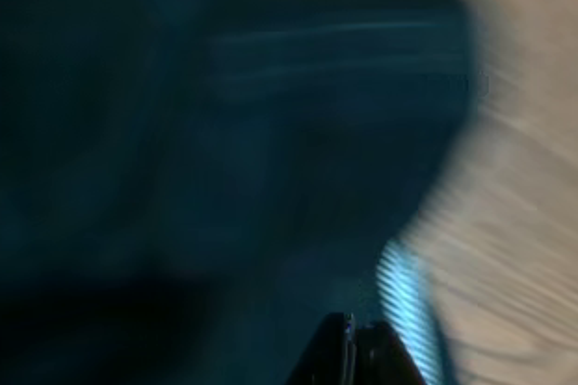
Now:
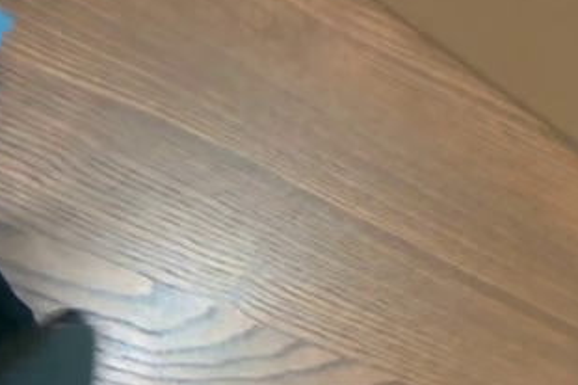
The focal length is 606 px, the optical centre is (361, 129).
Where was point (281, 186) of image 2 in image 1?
out of view
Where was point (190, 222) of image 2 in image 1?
[564, 264]
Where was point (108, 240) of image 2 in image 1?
[497, 291]
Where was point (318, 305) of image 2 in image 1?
out of view
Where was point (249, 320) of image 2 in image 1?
out of view
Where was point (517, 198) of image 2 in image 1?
out of view
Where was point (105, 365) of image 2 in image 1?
out of view
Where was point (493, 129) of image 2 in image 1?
out of view
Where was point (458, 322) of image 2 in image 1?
out of view
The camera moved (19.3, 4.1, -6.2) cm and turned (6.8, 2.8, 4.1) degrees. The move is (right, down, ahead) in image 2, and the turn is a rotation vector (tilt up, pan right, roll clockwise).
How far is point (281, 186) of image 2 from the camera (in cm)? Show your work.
Match in image 1: out of view, so can't triangulate
Depth by eye: about 39.4 cm
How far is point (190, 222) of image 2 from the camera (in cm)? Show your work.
Match in image 1: (564, 264)
Lens distortion: small
With the camera's turn undone = (564, 264) rotated by (-6.8, -2.8, -4.1) degrees = (549, 325)
Shift in x = 549 - 190 = 359 px
Pixels from centre = 549 - 361 = 188 px
Depth = (focal length * move right - pixels from centre * move ahead) / shift = (606 * 19.3 - 188 * (-6.2)) / 359 = (11695.8 - (-1165.6)) / 359 = 12861.4 / 359 = 35.8 cm
